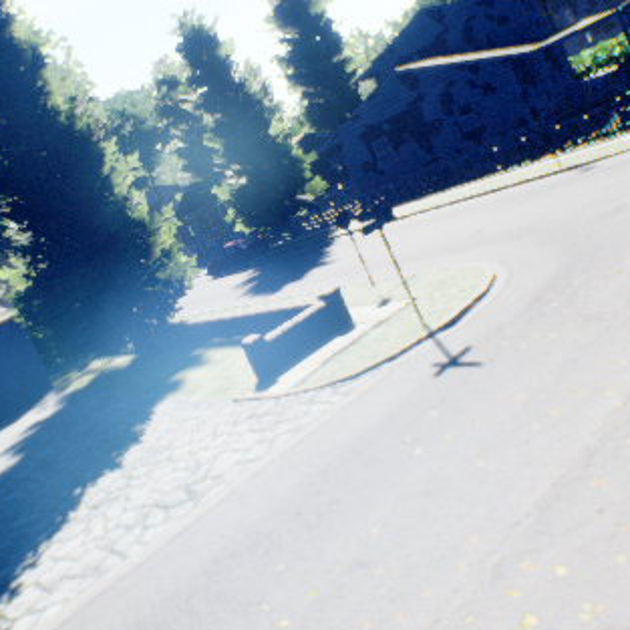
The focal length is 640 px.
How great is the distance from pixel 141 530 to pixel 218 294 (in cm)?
2232

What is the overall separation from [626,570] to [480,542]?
1304 millimetres

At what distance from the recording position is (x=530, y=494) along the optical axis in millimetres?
7173

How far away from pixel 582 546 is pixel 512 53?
105ft

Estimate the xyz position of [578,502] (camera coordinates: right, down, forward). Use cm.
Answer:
(238, 169, 679)

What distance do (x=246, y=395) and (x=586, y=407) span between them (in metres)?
7.21

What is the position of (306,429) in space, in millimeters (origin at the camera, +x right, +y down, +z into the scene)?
(-220, 1818, 10931)

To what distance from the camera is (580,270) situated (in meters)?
12.9

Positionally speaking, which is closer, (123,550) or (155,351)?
(123,550)

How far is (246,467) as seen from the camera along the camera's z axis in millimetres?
10441

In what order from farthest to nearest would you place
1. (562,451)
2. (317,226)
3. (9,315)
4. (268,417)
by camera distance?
(317,226) > (9,315) > (268,417) > (562,451)

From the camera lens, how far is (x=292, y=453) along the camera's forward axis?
1026 centimetres

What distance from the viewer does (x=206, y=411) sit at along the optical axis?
1423cm

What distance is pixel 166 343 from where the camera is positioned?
23770 millimetres

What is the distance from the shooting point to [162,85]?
64.3 m

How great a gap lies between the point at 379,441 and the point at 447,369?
212 cm

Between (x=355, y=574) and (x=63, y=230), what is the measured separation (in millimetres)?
17136

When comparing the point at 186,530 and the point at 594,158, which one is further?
the point at 594,158

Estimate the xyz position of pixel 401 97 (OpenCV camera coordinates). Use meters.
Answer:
(4.69, -12.40, 36.52)

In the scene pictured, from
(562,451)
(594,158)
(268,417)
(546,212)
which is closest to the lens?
(562,451)

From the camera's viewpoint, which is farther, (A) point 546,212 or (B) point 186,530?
(A) point 546,212

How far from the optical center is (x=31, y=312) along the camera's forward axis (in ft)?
70.6

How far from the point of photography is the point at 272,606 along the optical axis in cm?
699
